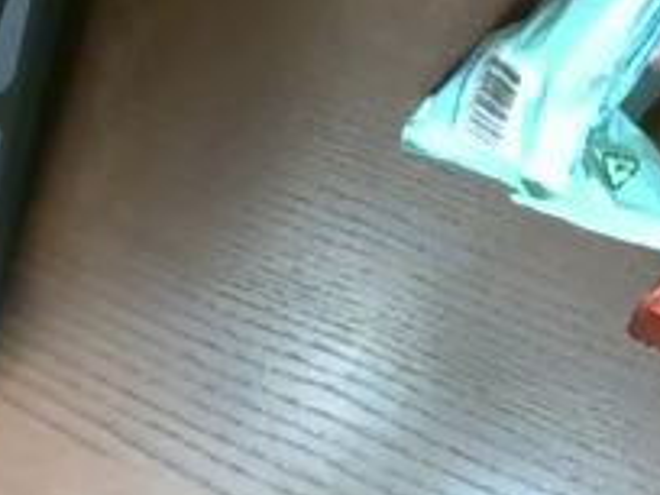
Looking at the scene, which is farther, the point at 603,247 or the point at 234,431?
the point at 234,431

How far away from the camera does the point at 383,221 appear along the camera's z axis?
30.9 centimetres

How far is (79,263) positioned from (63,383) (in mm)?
40

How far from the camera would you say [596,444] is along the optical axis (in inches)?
12.12

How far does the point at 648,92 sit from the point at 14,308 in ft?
0.676

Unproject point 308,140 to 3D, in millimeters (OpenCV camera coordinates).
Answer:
(-6, -32, 309)

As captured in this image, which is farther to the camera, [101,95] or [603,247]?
[101,95]

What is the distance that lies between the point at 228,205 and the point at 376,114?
0.053 metres

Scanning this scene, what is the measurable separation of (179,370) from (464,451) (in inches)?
3.59

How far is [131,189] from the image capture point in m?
0.326

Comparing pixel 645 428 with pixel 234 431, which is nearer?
pixel 645 428

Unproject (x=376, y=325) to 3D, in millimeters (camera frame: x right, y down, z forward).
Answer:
(15, 23, 316)

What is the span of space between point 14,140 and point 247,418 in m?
0.109

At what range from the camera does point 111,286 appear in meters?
0.335

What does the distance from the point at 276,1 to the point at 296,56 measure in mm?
17

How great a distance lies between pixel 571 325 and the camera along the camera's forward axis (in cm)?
30.2

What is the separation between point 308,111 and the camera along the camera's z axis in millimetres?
307

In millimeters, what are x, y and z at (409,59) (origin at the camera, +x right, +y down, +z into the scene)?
(23, -54, 296)

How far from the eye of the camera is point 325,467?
1.084ft

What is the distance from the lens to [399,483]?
0.326 meters

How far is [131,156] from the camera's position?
32.4 cm
